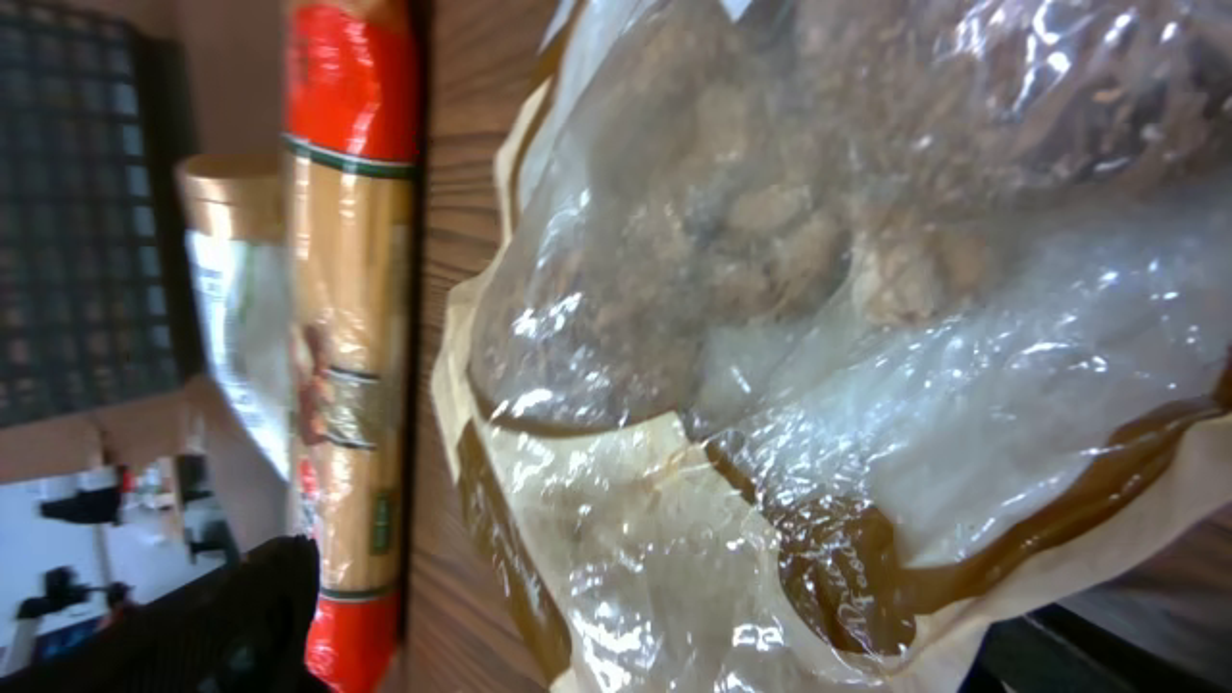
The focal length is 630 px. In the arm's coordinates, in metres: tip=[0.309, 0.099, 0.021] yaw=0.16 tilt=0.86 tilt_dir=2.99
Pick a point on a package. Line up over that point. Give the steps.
Package: pixel (353, 74)
Where the gripper would land: (693, 531)
Gap right in the image ≈ -0.141 m
Gap up in the image ≈ 0.098 m
Image right, in the arm's axes = (cos(yaw), sin(yaw)) = (cos(0.16), sin(0.16)) = (0.987, 0.159)
Image up, in the arm's axes = (-sin(yaw), cos(yaw)) = (-0.159, 0.987)
Move = gap right × image right + gap up × image up = -0.141 × (0.987, 0.159) + 0.098 × (-0.159, 0.987) = (-0.155, 0.074) m
New position = tip + move = (0.309, 0.099) + (-0.155, 0.074) = (0.154, 0.173) m
Length of the move = √((-0.155)² + 0.074²) = 0.172 m
Lined up already (within 0.02 m)? 0.172 ≥ 0.02, so no
